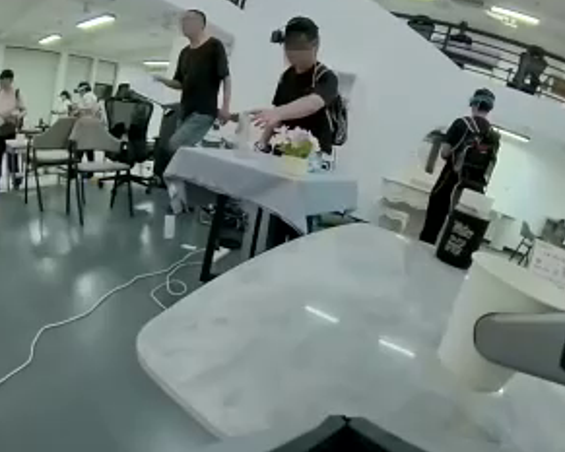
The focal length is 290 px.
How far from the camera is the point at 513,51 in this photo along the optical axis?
12.639 ft

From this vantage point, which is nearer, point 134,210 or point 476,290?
point 476,290

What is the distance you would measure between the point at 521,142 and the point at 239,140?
208.27 inches

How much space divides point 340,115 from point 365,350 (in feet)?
5.986

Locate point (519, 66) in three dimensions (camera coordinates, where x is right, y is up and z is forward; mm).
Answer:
(3839, 2952, 3819)

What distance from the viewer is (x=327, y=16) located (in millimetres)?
3618

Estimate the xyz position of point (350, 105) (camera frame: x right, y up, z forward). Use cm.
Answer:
(80.0, 152.9, 356.0)

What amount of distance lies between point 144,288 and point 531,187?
5828mm

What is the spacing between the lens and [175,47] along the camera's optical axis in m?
3.957

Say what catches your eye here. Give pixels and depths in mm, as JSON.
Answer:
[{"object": "held cup", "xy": [463, 350], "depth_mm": 136}]

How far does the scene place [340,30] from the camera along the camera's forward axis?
355.6 cm

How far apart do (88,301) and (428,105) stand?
12.336 feet

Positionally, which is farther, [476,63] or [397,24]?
[476,63]

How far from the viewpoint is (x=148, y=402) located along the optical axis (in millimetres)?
935

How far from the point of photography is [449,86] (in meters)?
3.120

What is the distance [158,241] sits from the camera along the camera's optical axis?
2.238 meters

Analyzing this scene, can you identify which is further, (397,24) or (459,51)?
(459,51)

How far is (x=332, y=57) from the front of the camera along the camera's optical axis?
3611 mm
